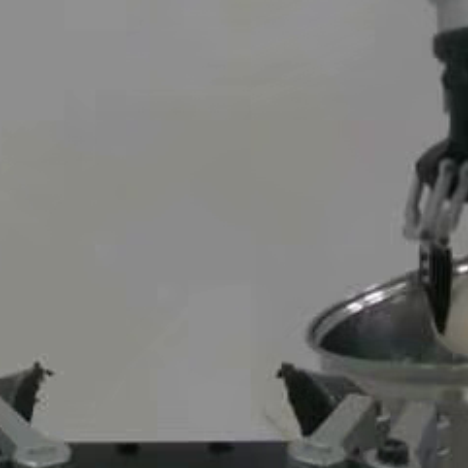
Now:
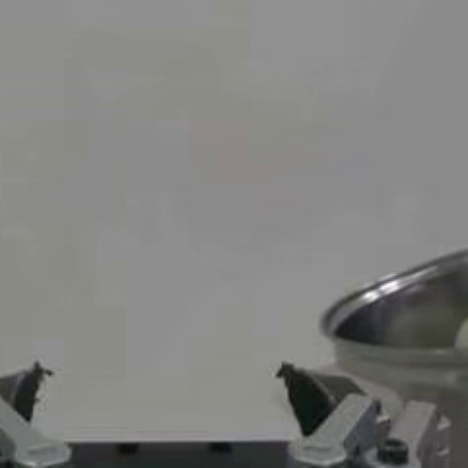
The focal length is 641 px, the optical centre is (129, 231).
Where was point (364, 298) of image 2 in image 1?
[348, 308]
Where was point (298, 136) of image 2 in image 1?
[285, 145]
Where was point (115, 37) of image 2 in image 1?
[103, 44]
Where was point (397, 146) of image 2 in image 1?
[383, 156]
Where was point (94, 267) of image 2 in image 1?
[80, 274]
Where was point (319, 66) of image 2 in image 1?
[306, 76]
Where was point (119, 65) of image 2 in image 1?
[107, 72]
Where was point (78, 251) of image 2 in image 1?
[64, 258]
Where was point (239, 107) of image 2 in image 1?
[227, 116]
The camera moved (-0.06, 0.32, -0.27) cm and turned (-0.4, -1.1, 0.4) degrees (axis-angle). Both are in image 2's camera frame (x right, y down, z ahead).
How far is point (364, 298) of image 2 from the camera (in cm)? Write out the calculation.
Same point in image 1: (348, 308)
Lens distortion: small
Without the rotation = (348, 308) rotated by (0.4, 1.1, -0.4) degrees = (362, 302)
Shift in y = 302 - 298 = 4 px, too small to triangulate
Depth: about 43.4 cm
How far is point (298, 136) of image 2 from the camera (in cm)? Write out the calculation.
Same point in image 1: (285, 145)
Lens distortion: small
Without the rotation = (285, 145) rotated by (0.4, 1.1, -0.4) degrees = (298, 139)
Shift in y = 139 - 136 = 3 px, too small to triangulate
Depth: about 66.1 cm
